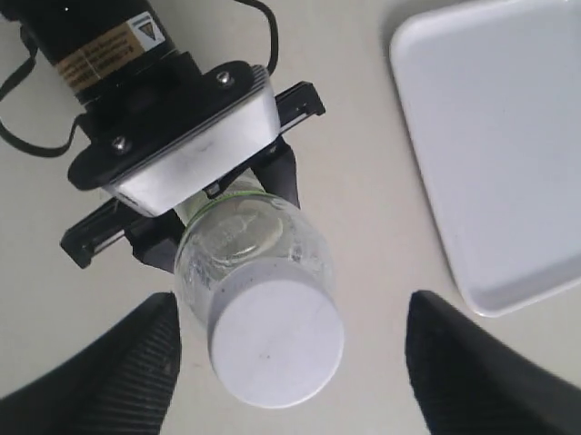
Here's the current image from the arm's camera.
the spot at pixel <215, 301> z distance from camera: 13 cm
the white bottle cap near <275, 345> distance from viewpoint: 13 cm
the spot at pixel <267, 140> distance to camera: 18 cm
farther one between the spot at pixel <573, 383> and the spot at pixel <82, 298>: the spot at pixel <573, 383>
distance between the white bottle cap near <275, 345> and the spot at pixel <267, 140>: 8 cm
